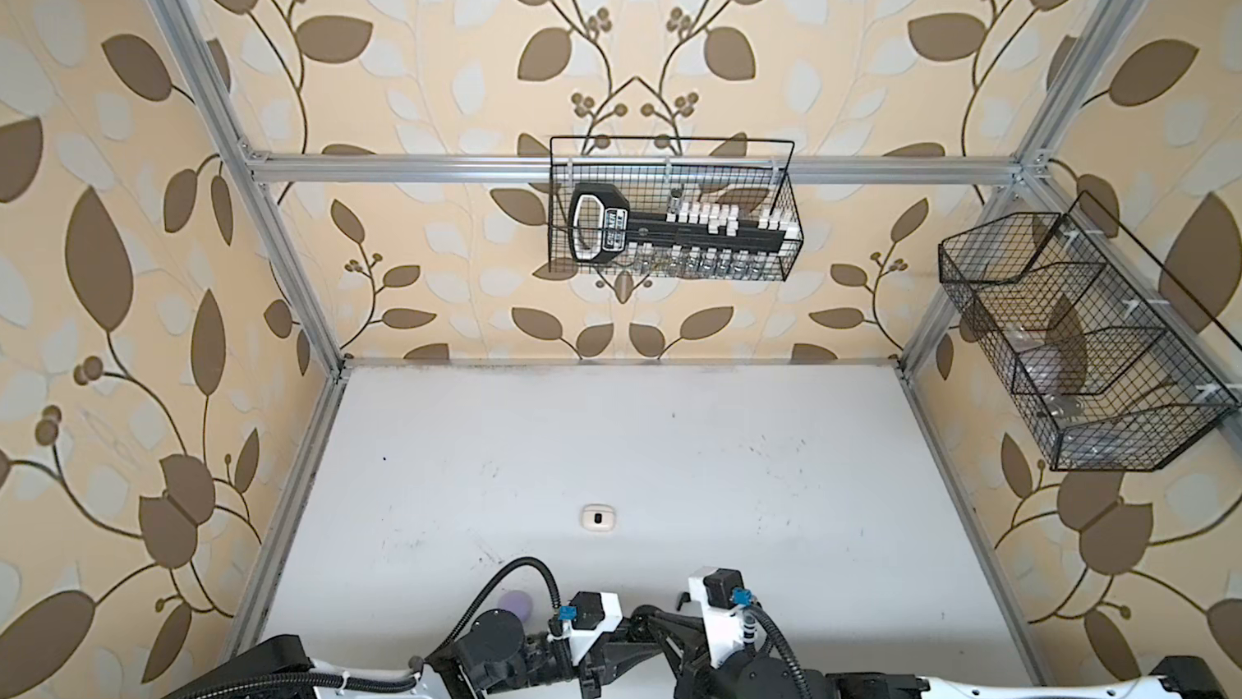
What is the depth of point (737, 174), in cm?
92.1
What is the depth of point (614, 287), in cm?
113.2
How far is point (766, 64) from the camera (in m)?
0.83
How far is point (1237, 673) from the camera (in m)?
0.64
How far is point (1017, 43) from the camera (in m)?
0.81
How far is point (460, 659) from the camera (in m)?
0.60
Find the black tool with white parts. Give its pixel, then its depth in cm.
(602, 229), 85.7 cm
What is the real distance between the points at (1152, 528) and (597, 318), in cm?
86.5
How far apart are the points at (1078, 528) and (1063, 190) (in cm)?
48.4
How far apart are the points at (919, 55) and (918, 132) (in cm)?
11.1
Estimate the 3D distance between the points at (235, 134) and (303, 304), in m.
0.32
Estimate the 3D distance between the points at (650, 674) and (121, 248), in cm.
79.8
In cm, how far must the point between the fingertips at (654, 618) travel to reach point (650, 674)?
6.9
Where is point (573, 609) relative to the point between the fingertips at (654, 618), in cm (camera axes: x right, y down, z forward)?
-9.0, -3.2, -6.9
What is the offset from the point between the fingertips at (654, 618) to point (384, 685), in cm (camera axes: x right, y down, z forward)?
-26.2, 1.8, -13.5
